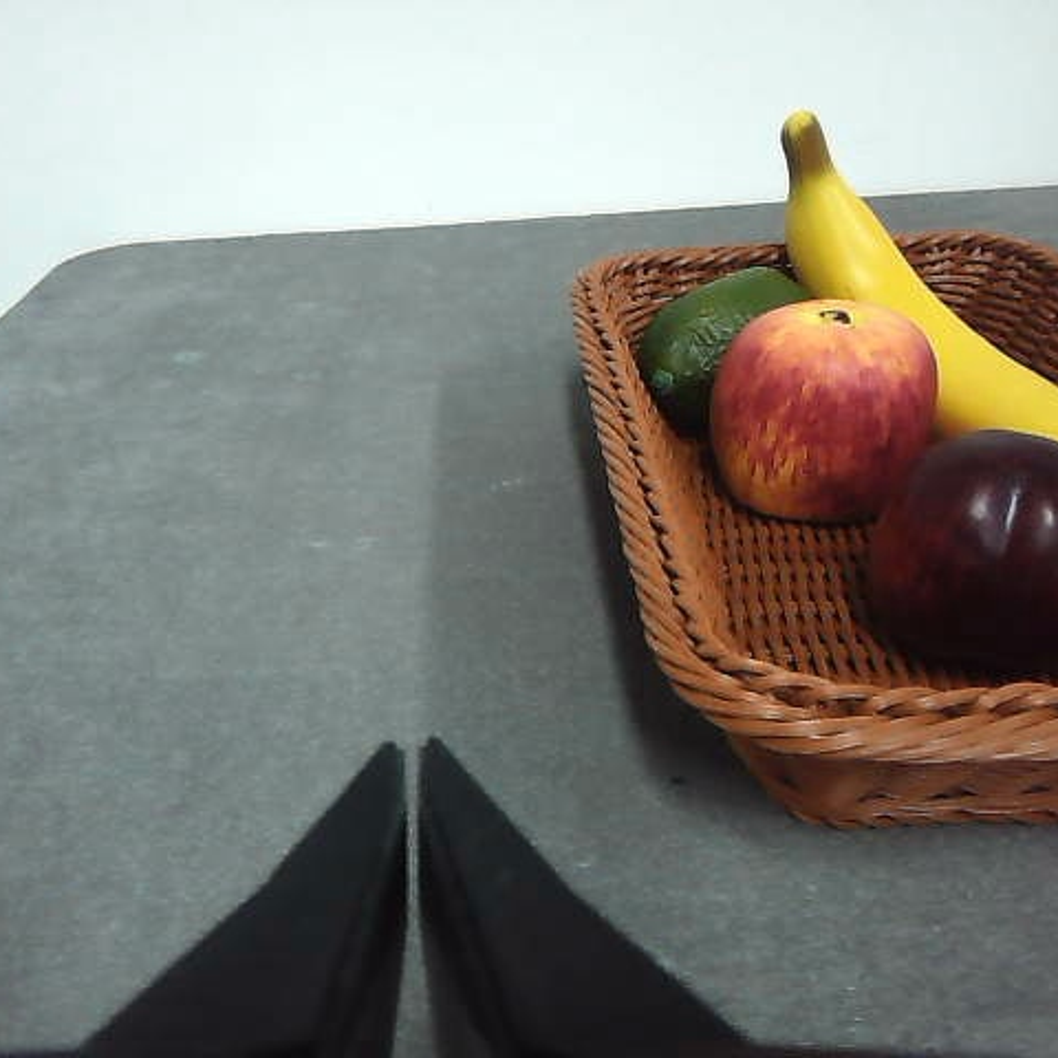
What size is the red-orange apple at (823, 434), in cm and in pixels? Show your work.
Physical size ≈ 7.2 cm
Endpoints: (823, 300), (823, 521)
Apparent size = 521 − 300 = 221 px
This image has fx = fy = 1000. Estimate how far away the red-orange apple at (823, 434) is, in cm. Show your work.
Depth = focal length × physical size / apparent size = 1000 × 7.2 / 221 = 32.6 cm
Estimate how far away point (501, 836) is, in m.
0.10
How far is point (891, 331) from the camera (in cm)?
31.5
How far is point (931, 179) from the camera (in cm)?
68.1
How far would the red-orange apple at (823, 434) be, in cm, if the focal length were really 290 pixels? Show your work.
Depth = focal length × physical size / apparent size = 290 × 7.2 / 221 = 9.4 cm
